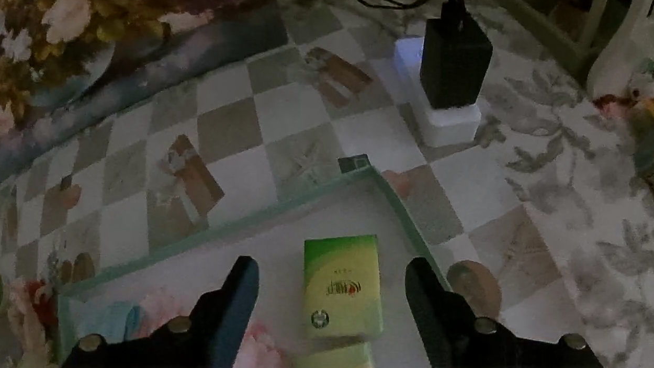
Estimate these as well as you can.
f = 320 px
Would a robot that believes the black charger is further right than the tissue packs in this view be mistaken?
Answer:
No
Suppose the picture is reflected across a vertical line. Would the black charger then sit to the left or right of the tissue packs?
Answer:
Left
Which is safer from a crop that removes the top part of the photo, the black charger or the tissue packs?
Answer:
The tissue packs
